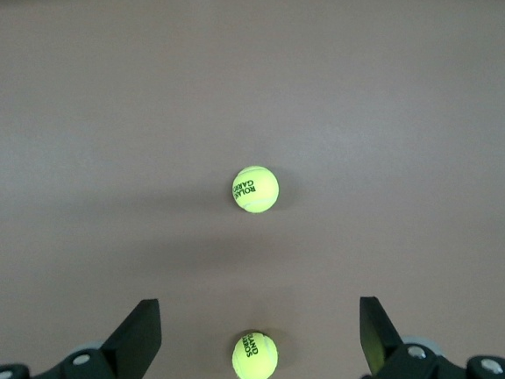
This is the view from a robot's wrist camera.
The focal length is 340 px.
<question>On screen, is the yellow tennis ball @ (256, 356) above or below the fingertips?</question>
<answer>Below.</answer>
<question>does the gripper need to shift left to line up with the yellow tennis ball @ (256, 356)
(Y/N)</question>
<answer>Y.</answer>
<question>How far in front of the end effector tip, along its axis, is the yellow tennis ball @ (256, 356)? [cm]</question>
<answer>Approx. 28.9 cm.</answer>
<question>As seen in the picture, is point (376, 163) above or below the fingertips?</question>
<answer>Above.</answer>
